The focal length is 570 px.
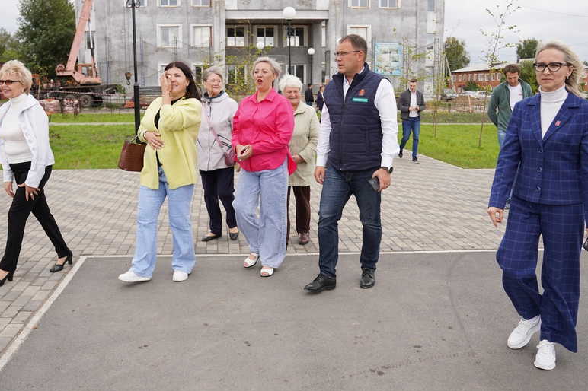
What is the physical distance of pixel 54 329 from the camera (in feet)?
13.4

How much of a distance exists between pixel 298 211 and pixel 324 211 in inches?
62.1

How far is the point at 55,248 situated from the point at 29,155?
0.98 m

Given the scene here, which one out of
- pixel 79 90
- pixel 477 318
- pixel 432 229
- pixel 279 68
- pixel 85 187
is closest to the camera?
pixel 477 318

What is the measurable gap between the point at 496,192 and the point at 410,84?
10.2 metres

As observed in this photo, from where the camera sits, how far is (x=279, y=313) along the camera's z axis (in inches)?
174

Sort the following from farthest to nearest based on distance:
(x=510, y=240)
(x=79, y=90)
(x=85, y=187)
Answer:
1. (x=79, y=90)
2. (x=85, y=187)
3. (x=510, y=240)

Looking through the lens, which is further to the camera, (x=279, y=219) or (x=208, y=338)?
(x=279, y=219)

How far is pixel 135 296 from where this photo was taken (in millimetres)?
4759

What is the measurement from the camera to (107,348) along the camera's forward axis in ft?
12.4

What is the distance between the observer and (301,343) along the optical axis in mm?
3886

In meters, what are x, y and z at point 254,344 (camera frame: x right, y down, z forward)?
(-0.27, 1.00, 3.87)

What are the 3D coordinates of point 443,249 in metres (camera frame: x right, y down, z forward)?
(1.62, 0.58, 6.23)

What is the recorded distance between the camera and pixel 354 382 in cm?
338

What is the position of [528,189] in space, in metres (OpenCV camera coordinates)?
(1.46, -0.04, 3.57)

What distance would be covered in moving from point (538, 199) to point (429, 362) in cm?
122

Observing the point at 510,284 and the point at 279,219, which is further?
the point at 279,219

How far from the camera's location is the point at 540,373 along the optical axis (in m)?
3.55

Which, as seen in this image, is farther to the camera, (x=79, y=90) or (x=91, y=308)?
(x=79, y=90)

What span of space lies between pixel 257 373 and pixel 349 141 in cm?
202

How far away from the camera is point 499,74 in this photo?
1878cm

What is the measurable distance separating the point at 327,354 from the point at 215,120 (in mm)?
2995

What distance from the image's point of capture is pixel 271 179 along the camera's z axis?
5.23 m
